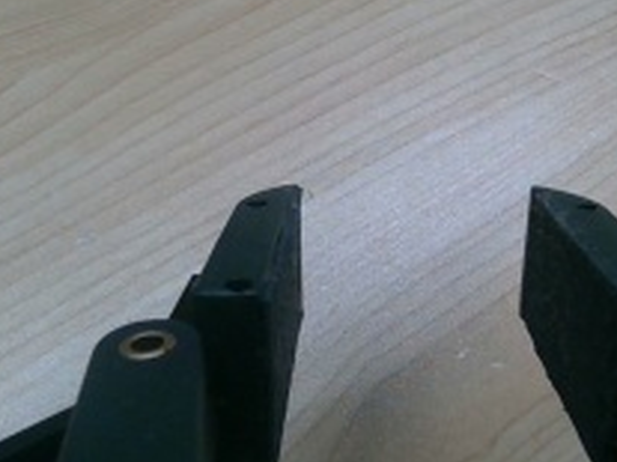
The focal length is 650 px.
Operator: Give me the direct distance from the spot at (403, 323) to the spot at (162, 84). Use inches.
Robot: They're about 3.6 inches apart.
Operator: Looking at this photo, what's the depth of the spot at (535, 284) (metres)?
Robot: That's 0.098 metres.
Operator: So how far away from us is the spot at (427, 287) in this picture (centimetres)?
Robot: Depth: 14.3 centimetres.
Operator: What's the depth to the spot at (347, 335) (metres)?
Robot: The depth is 0.138 metres.
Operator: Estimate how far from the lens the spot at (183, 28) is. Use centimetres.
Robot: Depth: 18.5 centimetres.
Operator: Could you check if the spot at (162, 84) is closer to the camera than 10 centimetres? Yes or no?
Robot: no
